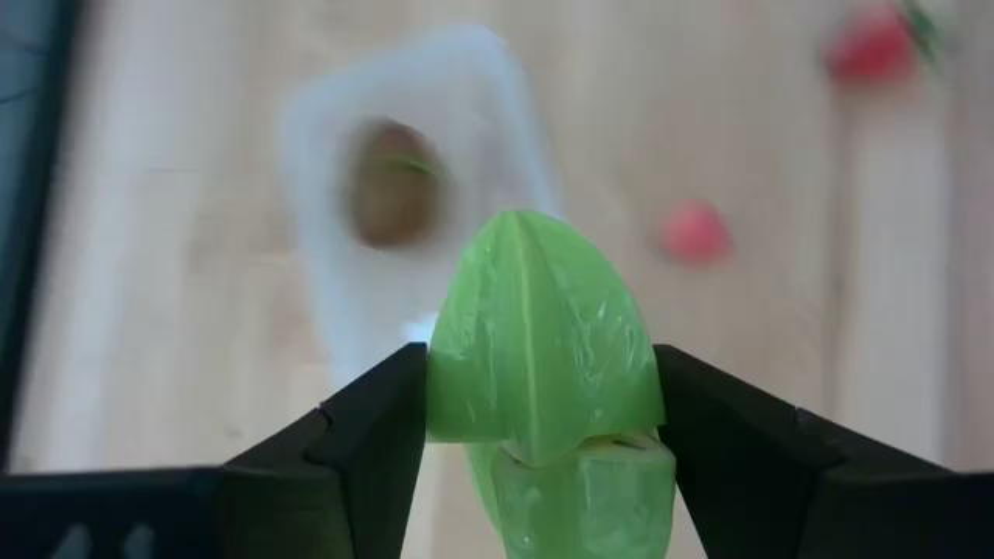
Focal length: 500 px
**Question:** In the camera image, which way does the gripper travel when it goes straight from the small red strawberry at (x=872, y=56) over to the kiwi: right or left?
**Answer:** Left.

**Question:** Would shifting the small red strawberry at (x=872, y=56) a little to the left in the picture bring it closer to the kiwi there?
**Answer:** Yes.

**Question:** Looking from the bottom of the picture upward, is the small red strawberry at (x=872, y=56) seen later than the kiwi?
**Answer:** Yes.

